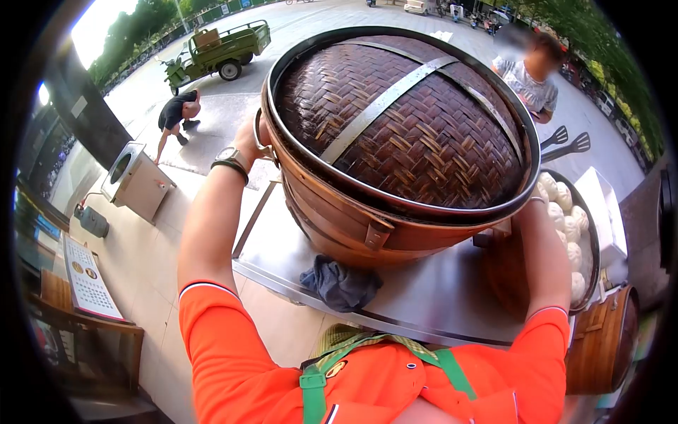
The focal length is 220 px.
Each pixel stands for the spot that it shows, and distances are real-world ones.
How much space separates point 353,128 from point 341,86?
0.06 metres

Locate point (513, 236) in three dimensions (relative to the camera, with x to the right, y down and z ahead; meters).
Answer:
(0.390, 0.039, 0.391)

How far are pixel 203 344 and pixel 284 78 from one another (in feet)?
1.18

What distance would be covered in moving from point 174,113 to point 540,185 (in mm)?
3114

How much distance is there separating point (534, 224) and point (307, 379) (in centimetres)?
39.5

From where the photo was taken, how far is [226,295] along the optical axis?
0.614 feet

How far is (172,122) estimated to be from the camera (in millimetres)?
1821

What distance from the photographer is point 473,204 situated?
20.5 cm

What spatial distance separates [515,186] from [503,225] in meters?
0.26

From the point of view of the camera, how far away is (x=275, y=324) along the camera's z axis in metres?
1.22

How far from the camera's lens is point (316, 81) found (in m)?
0.23

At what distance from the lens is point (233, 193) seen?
27.2 centimetres

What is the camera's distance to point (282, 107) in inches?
9.85

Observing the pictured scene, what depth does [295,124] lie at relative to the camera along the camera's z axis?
0.763ft

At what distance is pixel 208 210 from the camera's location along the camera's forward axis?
0.728ft

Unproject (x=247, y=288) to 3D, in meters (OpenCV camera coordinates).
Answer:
(-0.644, 0.455, 1.273)

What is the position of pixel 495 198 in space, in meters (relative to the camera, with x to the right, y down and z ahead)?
(0.178, -0.024, 0.211)
